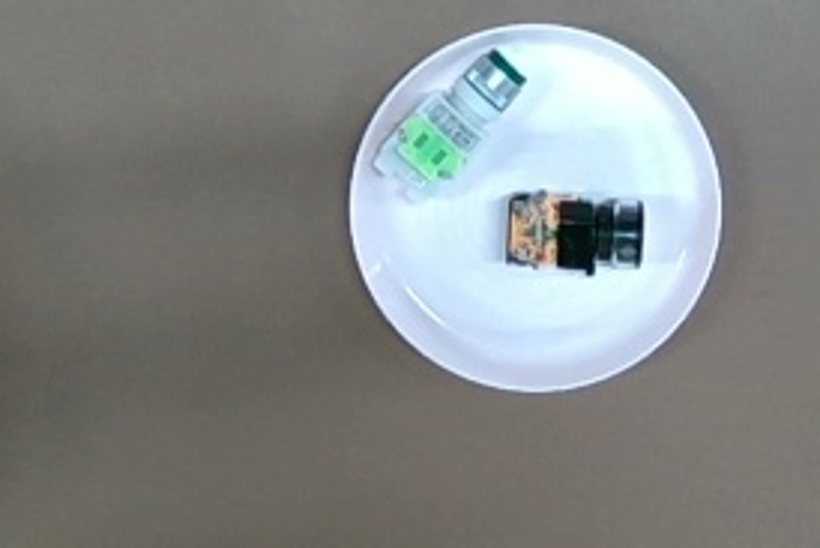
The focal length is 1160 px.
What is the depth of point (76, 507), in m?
0.624
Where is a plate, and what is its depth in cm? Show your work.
Position in the image: (537, 345)
Opposite edges: (348, 208), (722, 208)
Apparent size = 722 - 348 = 374 px
Actual size ~ 18.8 cm
Depth = focal length * actual size / apparent size = 1160 * 18.8 / 374 = 58.3 cm
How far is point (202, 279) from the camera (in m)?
0.607
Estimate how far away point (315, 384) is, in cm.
61.1
